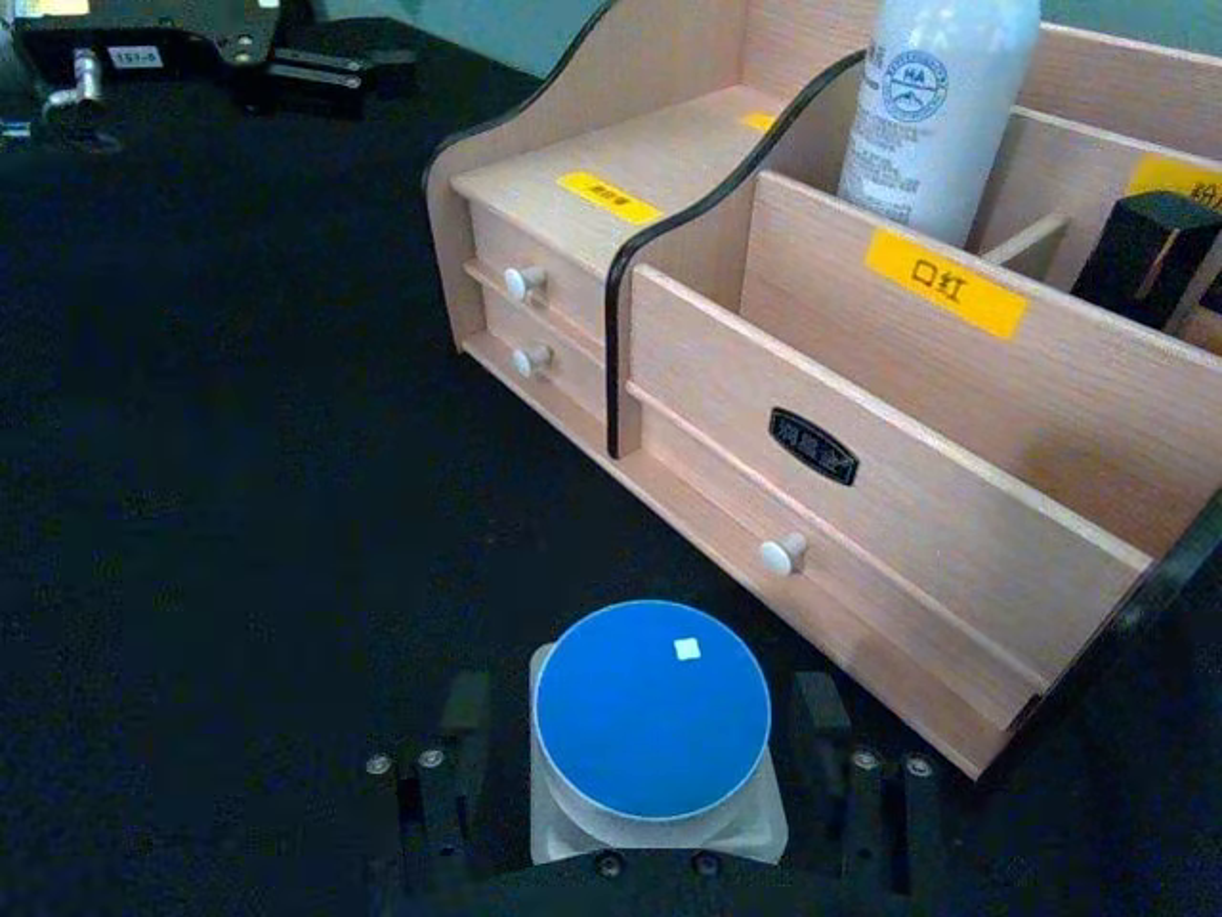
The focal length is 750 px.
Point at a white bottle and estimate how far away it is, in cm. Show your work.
Location: (948, 62)
Edge pixels: (866, 79), (1006, 126)
Size in pixels = sqrt((1006 - 866)^2 + (126 - 79)^2) = 148 px
Physical size: about 4.3 cm
Depth = focal length * physical size / size in pixels = 750 * 4.3 / 148 = 21.8 cm
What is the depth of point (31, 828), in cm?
20.8
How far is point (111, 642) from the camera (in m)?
0.25
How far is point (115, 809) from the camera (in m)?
0.21
